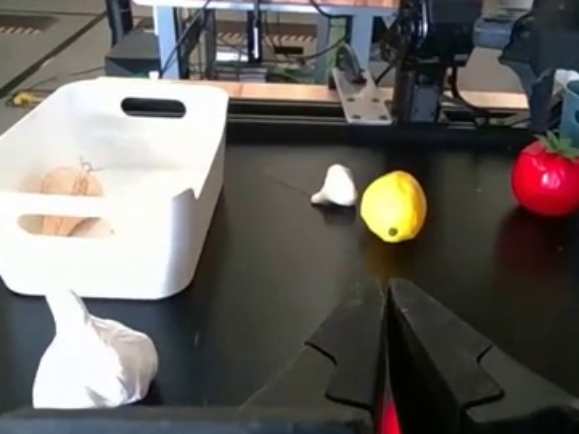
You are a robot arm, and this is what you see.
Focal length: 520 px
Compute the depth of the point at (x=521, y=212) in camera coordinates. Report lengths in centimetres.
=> ~45.1 cm
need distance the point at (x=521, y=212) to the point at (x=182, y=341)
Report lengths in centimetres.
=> ~31.2 cm
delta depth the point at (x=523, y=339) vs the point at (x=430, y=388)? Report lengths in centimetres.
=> ~25.3 cm
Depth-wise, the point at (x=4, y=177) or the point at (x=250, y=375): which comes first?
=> the point at (x=250, y=375)
